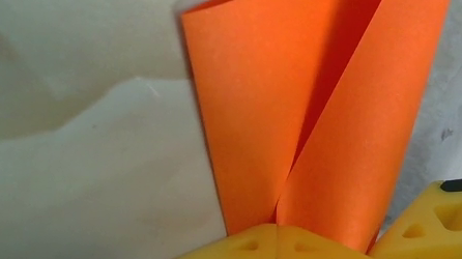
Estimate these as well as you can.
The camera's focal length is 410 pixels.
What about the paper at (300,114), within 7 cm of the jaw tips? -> yep
